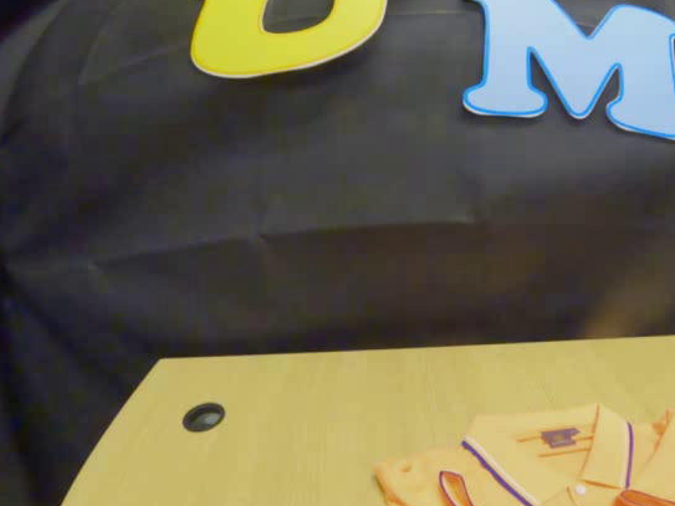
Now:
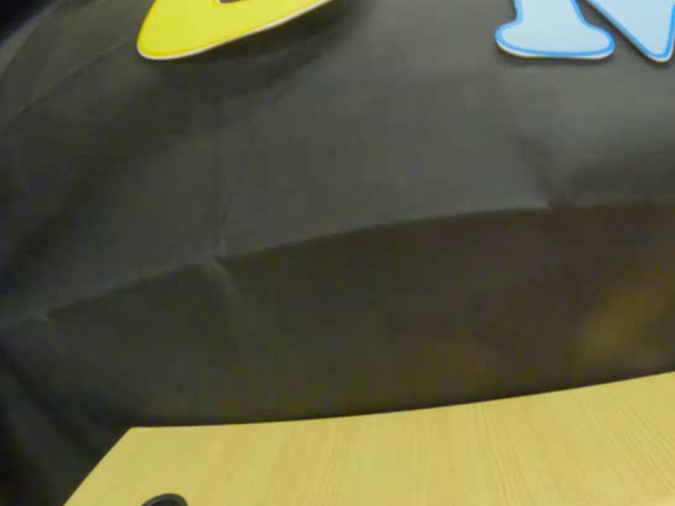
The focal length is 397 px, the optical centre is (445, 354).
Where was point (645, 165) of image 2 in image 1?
[548, 197]
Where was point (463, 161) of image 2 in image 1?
[426, 188]
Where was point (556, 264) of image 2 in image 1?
[477, 257]
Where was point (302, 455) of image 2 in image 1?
[307, 364]
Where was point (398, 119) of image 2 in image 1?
[389, 157]
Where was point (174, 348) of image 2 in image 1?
[216, 292]
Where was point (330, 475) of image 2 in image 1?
[326, 374]
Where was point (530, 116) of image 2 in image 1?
[474, 161]
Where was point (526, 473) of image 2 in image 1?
[440, 377]
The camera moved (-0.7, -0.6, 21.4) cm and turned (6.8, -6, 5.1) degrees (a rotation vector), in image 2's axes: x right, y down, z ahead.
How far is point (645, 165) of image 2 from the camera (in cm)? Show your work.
In image 1: (548, 197)
Lens distortion: too large to triangulate
Depth by eye ≈ 28.5 cm
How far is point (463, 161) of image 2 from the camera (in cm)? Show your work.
In image 1: (426, 188)
Lens distortion: too large to triangulate
Depth by eye ≈ 29.1 cm
